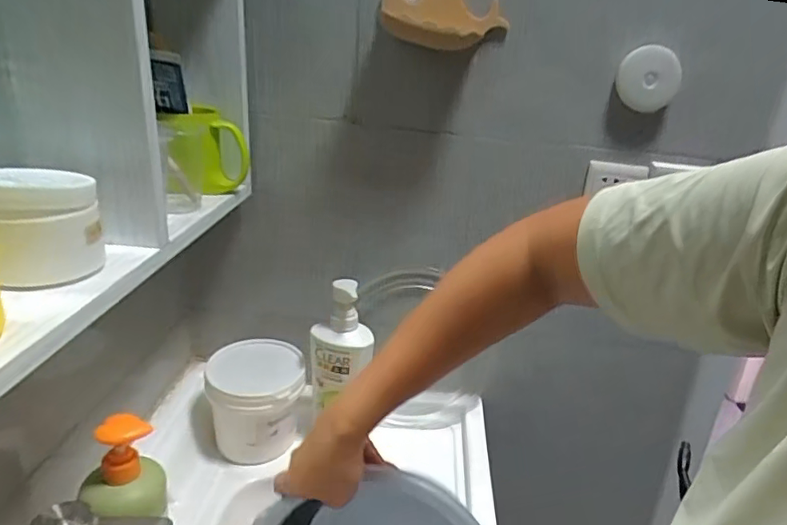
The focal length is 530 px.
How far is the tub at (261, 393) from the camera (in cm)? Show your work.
Opposite edges: (255, 338), (255, 464)
Actual size ≈ 17.5 cm
Size in pixels = 464 - 338 = 126 px
Depth = focal length · actual size / size in pixels = 530 · 17.5 / 126 = 73.6 cm
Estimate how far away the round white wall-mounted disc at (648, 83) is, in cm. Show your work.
Opposite edges: (649, 44), (649, 113)
Actual size ≈ 9.3 cm
Size in pixels = 113 - 44 = 69 px
Depth = focal length · actual size / size in pixels = 530 · 9.3 / 69 = 71.4 cm
